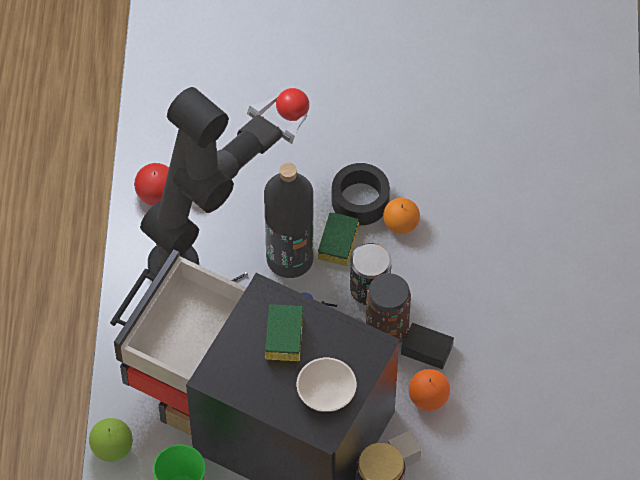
Input: Find out if the jar near (389, 305) is farther than 8.2 ft from the camera
Answer yes or no.
Output: Yes.
Input: Could you tell me how far apart the bottle near (289, 223) and the box near (427, 346) really are? Roughly is fine.
Output: Roughly 1 ft in a straight line.
Input: Looking at this photo, would you say the bottle near (289, 223) is nearer to the camera than point (45, 137)? Answer yes or no.
Output: Yes.
Input: Measure how far point (378, 215) and the jar near (389, 305) are from each other. Roughly is fine.
Output: Close to 1 ft.
Input: For the log: distance between point (563, 290) and point (45, 137)? Roughly is fine.
Output: 5 ft or so.
Input: Work out how far the box near (427, 346) is from the camera's viewpoint. Roughly is fine.
Output: The camera is 14 ft from the box near (427, 346).
Input: Estimate the camera's range to point (627, 187). Roughly is fine.
Output: 15 ft or so.
Input: the depth at the block near (407, 447)? Roughly is fine.
Output: 14 ft or so.
